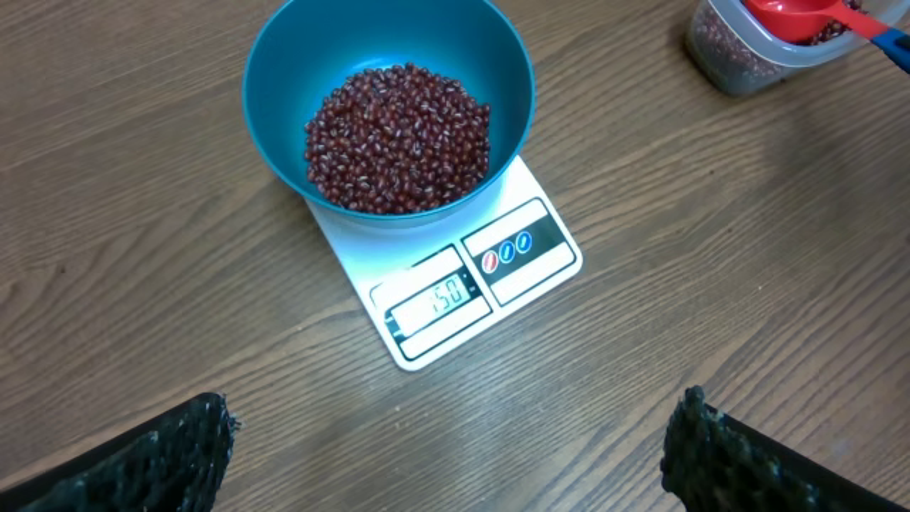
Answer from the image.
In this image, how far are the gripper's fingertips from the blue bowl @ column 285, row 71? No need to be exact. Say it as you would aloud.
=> two hundred seventy-two millimetres
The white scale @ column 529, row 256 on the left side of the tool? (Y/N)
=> N
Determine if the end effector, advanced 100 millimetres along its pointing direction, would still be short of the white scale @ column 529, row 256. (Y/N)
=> Y
